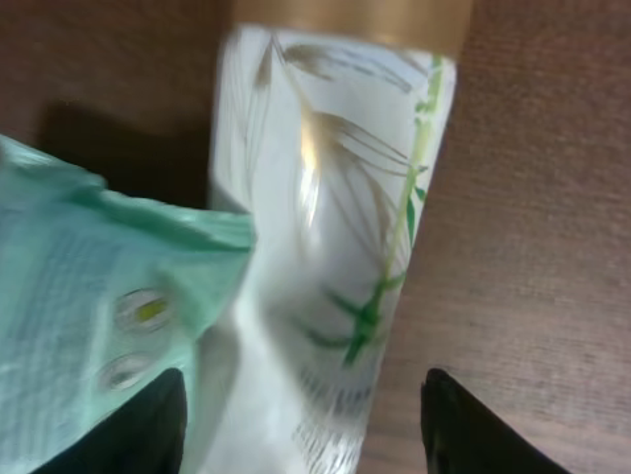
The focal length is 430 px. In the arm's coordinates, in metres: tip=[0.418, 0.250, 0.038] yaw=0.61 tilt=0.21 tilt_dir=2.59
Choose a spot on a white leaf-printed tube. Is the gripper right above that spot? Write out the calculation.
White leaf-printed tube: at (334, 91)
Going straight down, the gripper lands at: (297, 386)
Gap right in the image ≈ 0.006 m
Gap up in the image ≈ 0.065 m
Image right, in the arm's axes = (cos(yaw), sin(yaw)) = (cos(0.61), sin(0.61)) = (0.820, 0.573)
Image up, in the arm's axes = (-sin(yaw), cos(yaw)) = (-0.573, 0.820)
Move = gap right × image right + gap up × image up = 0.006 × (0.820, 0.573) + 0.065 × (-0.573, 0.820) = (-0.032, 0.057) m
Goal = tip + move = (0.418, 0.250) + (-0.032, 0.057) = (0.386, 0.307) m
Length of the move = √((-0.032)² + 0.057²) = 0.065 m
Lined up (within 0.02 m)? 0.065 ≥ 0.02, so no
